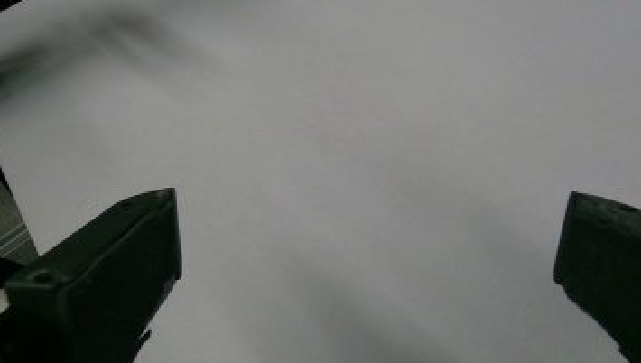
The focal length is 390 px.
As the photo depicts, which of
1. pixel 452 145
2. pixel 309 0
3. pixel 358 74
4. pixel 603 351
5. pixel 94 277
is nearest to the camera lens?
pixel 94 277

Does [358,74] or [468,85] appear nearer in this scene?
[468,85]

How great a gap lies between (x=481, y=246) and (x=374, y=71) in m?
0.125

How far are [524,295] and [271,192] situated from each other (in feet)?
0.402

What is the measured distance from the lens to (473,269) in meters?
0.156

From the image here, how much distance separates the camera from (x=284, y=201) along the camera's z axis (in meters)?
0.199

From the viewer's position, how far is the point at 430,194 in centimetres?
18.0

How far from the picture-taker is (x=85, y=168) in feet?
0.826

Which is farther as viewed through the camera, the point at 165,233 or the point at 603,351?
the point at 603,351

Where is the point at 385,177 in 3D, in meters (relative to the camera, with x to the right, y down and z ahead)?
(0.032, -0.002, 0.192)

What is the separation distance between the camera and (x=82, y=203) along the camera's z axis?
234 millimetres

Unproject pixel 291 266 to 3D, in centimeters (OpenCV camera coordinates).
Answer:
(-1.3, 3.8, 17.7)

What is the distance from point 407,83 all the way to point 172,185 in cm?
14.6

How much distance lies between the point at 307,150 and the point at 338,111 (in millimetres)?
31

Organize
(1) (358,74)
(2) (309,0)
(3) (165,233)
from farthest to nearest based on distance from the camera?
(2) (309,0), (1) (358,74), (3) (165,233)

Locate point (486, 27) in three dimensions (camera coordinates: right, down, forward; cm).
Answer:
(10.1, -9.3, 23.4)

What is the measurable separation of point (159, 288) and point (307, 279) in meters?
0.098

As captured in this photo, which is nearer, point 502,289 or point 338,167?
point 502,289

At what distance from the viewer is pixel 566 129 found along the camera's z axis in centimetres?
18.1

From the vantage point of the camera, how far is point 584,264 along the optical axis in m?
0.082

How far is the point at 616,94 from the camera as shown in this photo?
0.606 feet

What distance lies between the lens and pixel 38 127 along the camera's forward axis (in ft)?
0.965

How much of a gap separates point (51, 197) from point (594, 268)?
0.277 meters
